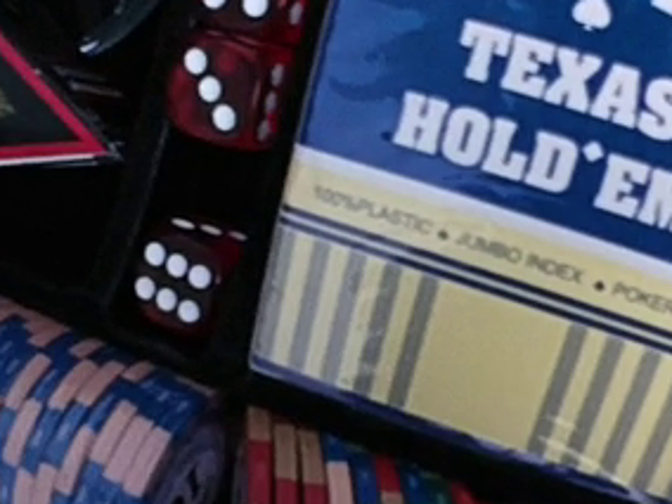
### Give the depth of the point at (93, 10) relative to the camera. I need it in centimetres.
About 12.9 cm

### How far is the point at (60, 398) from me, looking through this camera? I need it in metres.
About 0.115 m

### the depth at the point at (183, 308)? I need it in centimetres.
About 12.3 cm

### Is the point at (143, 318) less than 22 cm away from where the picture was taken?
Yes

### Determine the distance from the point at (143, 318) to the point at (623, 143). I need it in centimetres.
About 7.7 cm

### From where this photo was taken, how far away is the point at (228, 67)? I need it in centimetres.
About 11.4 cm

